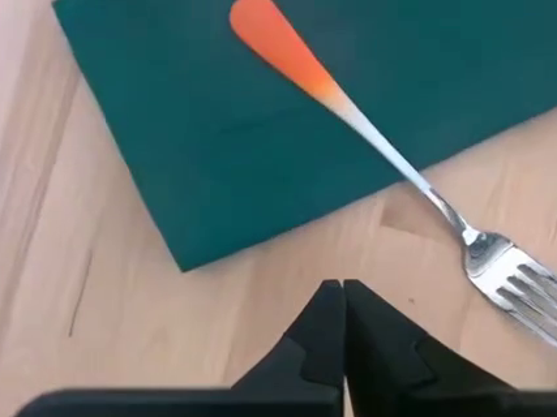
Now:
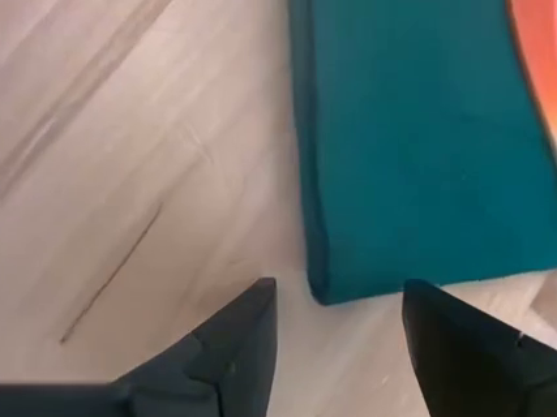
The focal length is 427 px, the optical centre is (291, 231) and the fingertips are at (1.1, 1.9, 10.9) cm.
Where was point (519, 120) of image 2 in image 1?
[292, 104]
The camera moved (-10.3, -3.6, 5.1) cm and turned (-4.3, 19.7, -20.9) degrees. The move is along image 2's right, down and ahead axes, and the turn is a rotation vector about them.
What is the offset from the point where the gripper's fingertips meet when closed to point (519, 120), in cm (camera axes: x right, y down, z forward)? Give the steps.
In image 1: (292, 104)
Lens distortion: small
Without the rotation = (292, 104) rotated by (4.3, -19.7, 20.9) degrees = (197, 44)
Parallax in x = 197 − 519 = -322 px
Pixels from centre = 197 − 291 = -94 px
Depth = (focal length × move right − pixels from centre × move ahead) / parallax = (427 × (-10.3) − (-94) × 5.1) / (-322) = (-4398.1 − (-479.4)) / (-322) = -3918.7 / (-322) = 12.2 cm
Right of the camera = (x − centre x) × depth / focal length = (519 − 291) × 12.2 / 427 = 6.5 cm
Down from the camera = (y − centre y) × depth / focal length = (120 − 231) × 12.2 / 427 = -3.2 cm
From the fingertips = (right, down, depth) − fingertips = (6.5, -3.2, 12.2) − (1.1, 1.9, 10.9) = (5.4, -5.1, 1.3) cm
Between the fingers? no
